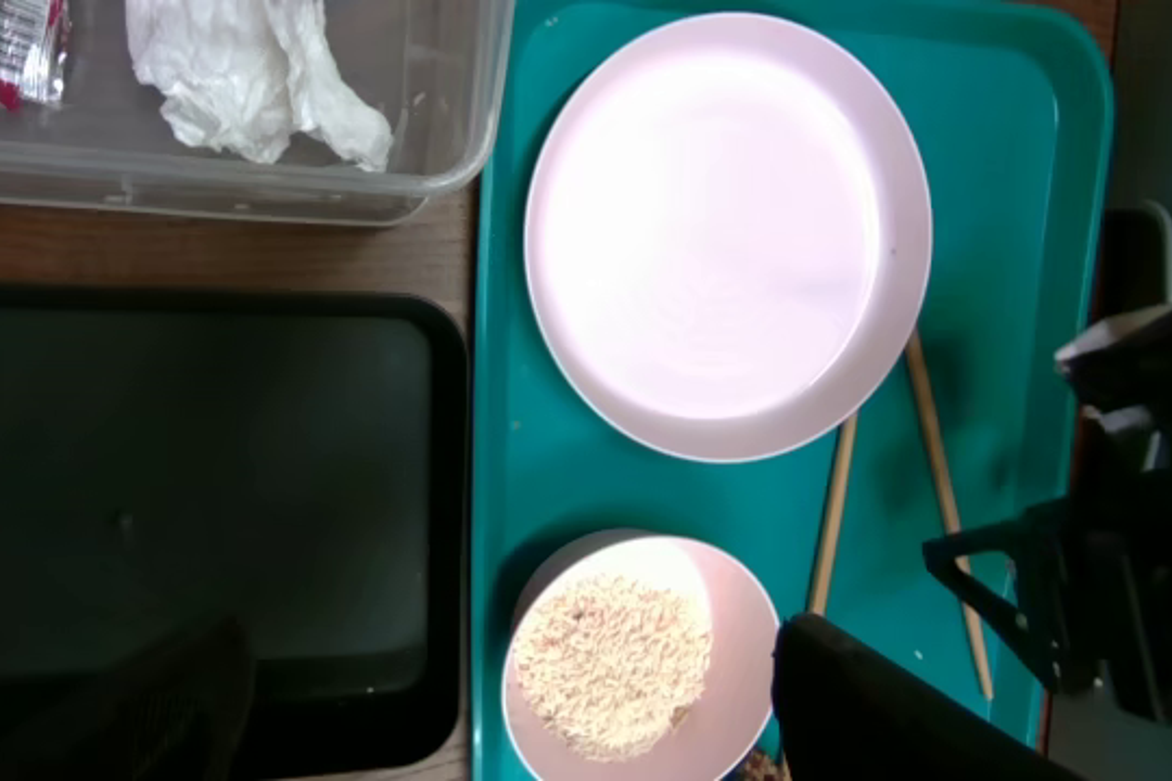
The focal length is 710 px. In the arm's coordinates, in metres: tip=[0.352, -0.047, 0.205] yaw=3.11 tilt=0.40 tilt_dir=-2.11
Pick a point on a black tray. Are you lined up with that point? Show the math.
Black tray: pixel (120, 463)
Going straight down, the gripper lands at: (414, 419)
Error right in the picture ≈ -0.117 m
Error up in the picture ≈ -0.015 m
Picture right, in the arm's axes = (cos(yaw), sin(yaw)) = (cos(3.11), sin(3.11)) = (-1.000, 0.032)
Picture up, in the arm's axes = (-sin(yaw), cos(yaw)) = (-0.032, -1.000)
Move = error right × picture right + error up × picture up = -0.117 × (-1.000, 0.032) + (-0.015) × (-0.032, -1.000) = (0.117, 0.011) m
New position = tip + move = (0.352, -0.047) + (0.117, 0.011) = (0.469, -0.036) m
Length of the move = √(0.117² + 0.011²) = 0.118 m
Lined up (within 0.02 m)? 0.118 ≥ 0.02, so no
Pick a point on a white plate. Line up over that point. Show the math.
White plate: pixel (728, 228)
Going straight down, the gripper lands at: (414, 419)
Error right in the picture ≈ 0.139 m
Error up in the picture ≈ 0.083 m
Picture right, in the arm's axes = (cos(yaw), sin(yaw)) = (cos(3.11), sin(3.11)) = (-1.000, 0.032)
Picture up, in the arm's axes = (-sin(yaw), cos(yaw)) = (-0.032, -1.000)
Move = error right × picture right + error up × picture up = 0.139 × (-1.000, 0.032) + 0.083 × (-0.032, -1.000) = (-0.142, -0.079) m
New position = tip + move = (0.352, -0.047) + (-0.142, -0.079) = (0.210, -0.126) m
Length of the move = √((-0.142)² + (-0.079)²) = 0.162 m
Lined up already (within 0.02 m)? 0.162 ≥ 0.02, so no
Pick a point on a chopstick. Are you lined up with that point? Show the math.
Chopstick: pixel (912, 348)
Going straight down, the gripper lands at: (414, 419)
Error right in the picture ≈ 0.239 m
Error up in the picture ≈ 0.031 m
Picture right, in the arm's axes = (cos(yaw), sin(yaw)) = (cos(3.11), sin(3.11)) = (-1.000, 0.032)
Picture up, in the arm's axes = (-sin(yaw), cos(yaw)) = (-0.032, -1.000)
Move = error right × picture right + error up × picture up = 0.239 × (-1.000, 0.032) + 0.031 × (-0.032, -1.000) = (-0.240, -0.023) m
New position = tip + move = (0.352, -0.047) + (-0.240, -0.023) = (0.112, -0.070) m
Length of the move = √((-0.240)² + (-0.023)²) = 0.241 m
Lined up (within 0.02 m)? 0.241 ≥ 0.02, so no
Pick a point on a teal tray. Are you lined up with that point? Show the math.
Teal tray: pixel (988, 68)
Going straight down, the gripper lands at: (414, 419)
Error right in the picture ≈ 0.275 m
Error up in the picture ≈ 0.165 m
Picture right, in the arm's axes = (cos(yaw), sin(yaw)) = (cos(3.11), sin(3.11)) = (-1.000, 0.032)
Picture up, in the arm's axes = (-sin(yaw), cos(yaw)) = (-0.032, -1.000)
Move = error right × picture right + error up × picture up = 0.275 × (-1.000, 0.032) + 0.165 × (-0.032, -1.000) = (-0.280, -0.156) m
New position = tip + move = (0.352, -0.047) + (-0.280, -0.156) = (0.072, -0.203) m
Length of the move = √((-0.280)² + (-0.156)²) = 0.321 m
Lined up (within 0.02 m)? 0.321 ≥ 0.02, so no
